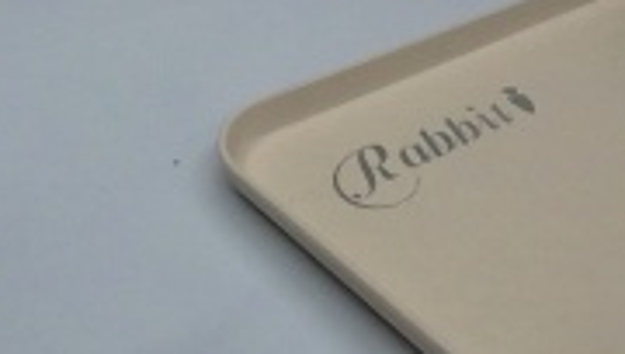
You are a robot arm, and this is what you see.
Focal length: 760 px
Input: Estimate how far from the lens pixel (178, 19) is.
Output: 0.389 m
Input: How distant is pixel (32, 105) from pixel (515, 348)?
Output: 0.215 m
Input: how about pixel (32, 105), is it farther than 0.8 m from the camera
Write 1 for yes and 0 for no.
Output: 0
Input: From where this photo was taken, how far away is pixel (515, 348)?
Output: 0.209 m
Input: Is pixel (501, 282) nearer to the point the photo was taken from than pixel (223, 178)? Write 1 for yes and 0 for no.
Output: 1
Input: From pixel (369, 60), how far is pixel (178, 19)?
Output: 0.124 m
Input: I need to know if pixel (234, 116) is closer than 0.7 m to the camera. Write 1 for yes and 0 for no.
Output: 1
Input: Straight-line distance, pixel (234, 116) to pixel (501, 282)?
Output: 0.111 m
